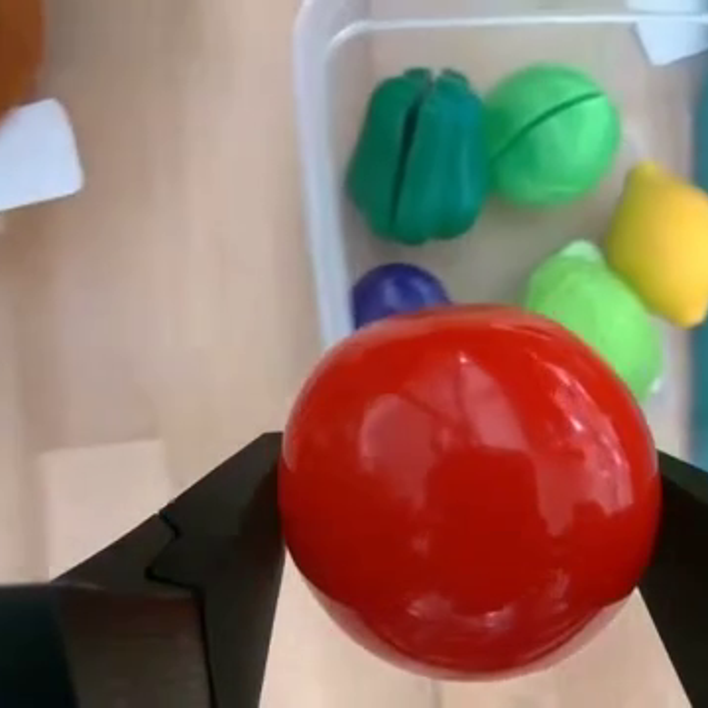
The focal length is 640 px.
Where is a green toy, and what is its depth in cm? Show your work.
Pixel: (419, 158)
Edge pixels: (416, 69), (416, 242)
Size in the image = 242 - 69 = 173 px
Physical size: about 5.3 cm
Distance from the camera = focal length * physical size / size in the image = 640 * 5.3 / 173 = 19.6 cm
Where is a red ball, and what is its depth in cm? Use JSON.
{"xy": [471, 488], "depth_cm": 8.5}
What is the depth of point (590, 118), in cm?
21.1
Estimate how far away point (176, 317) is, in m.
0.233
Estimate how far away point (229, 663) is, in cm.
7.2
